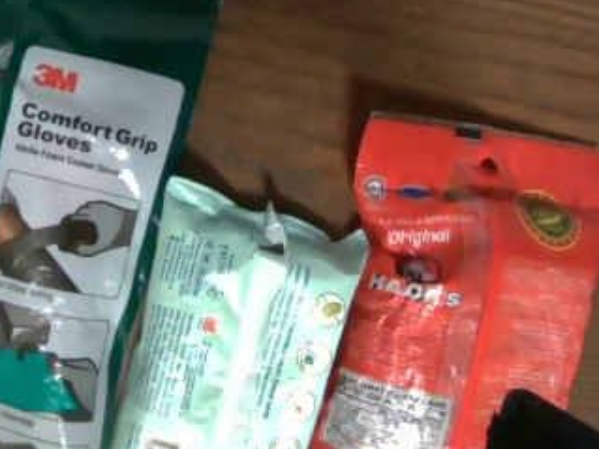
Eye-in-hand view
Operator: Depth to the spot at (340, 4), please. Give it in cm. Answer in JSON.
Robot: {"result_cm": 25.1}
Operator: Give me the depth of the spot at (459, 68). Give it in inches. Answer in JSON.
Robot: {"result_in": 10.4}
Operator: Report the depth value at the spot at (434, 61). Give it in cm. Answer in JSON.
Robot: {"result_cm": 26.2}
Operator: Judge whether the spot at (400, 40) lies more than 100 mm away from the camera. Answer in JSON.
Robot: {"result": true}
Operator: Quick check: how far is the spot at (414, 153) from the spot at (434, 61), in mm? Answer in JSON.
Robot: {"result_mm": 49}
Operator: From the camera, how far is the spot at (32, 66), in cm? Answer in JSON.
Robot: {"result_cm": 21.4}
